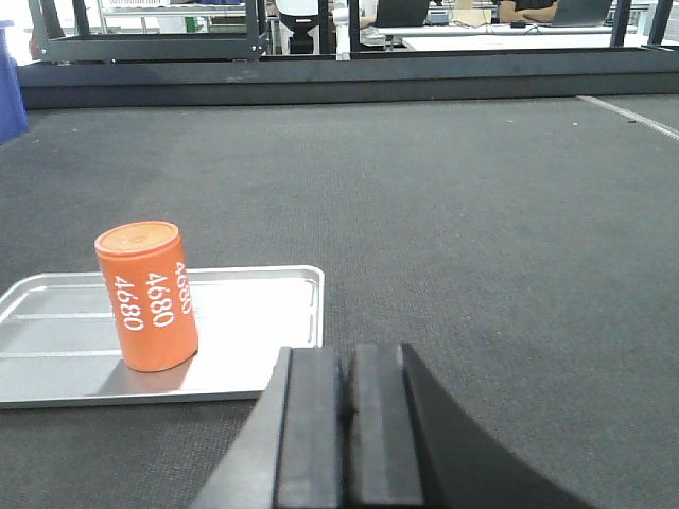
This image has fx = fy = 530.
**Question:** Which is farther away in this picture, the orange capacitor or the shallow silver tray? Answer in a sentence.
**Answer:** Between the orange capacitor and the shallow silver tray, the one lying at greater depth is the shallow silver tray.

**Question:** What's the real length of the orange capacitor, longest dimension? Answer in a sentence.
**Answer:** The true length of the orange capacitor, not its pixel size, is 3.5 inches.

